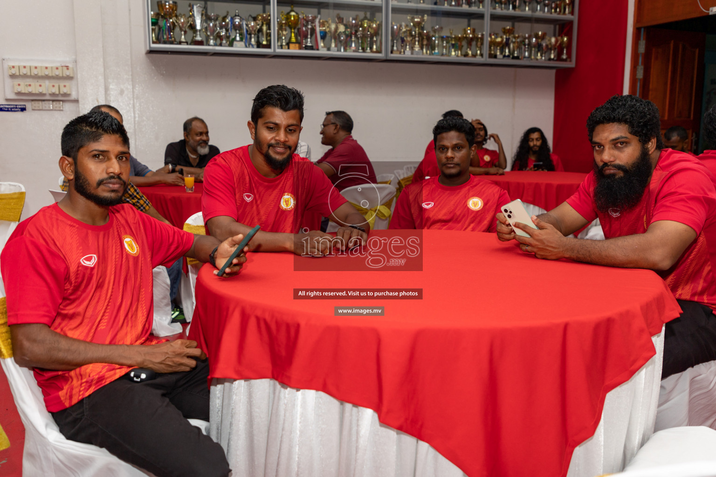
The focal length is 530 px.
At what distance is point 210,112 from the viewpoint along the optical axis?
19.1ft

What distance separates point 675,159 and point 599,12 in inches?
202

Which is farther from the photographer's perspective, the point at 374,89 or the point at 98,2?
the point at 374,89

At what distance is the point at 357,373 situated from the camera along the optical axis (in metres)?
1.21

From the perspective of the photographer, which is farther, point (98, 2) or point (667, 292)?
point (98, 2)

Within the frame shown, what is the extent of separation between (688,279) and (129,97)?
17.5ft

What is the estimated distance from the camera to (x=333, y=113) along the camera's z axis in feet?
17.4

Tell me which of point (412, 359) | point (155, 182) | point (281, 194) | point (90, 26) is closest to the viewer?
point (412, 359)

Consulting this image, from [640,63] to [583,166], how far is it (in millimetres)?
1296

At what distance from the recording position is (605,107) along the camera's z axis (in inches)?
79.4

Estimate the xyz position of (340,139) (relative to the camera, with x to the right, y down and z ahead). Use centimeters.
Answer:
(-17, -98, 529)

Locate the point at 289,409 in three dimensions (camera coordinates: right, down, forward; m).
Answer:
(-0.17, 0.42, 1.30)

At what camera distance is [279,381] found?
4.31 ft

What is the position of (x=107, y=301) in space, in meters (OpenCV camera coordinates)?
(-0.72, 0.18, 1.53)

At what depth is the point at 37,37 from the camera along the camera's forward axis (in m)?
5.25

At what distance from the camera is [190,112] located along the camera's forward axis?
19.0 ft

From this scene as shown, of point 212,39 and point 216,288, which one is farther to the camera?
point 212,39

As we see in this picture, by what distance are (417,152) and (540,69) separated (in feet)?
6.56

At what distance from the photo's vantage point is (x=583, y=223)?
89.0 inches

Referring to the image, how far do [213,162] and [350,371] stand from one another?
1.41m

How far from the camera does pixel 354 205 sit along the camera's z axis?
2.74 m

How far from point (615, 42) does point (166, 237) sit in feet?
19.6

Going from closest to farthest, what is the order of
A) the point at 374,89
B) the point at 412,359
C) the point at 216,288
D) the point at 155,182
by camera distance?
the point at 412,359, the point at 216,288, the point at 155,182, the point at 374,89
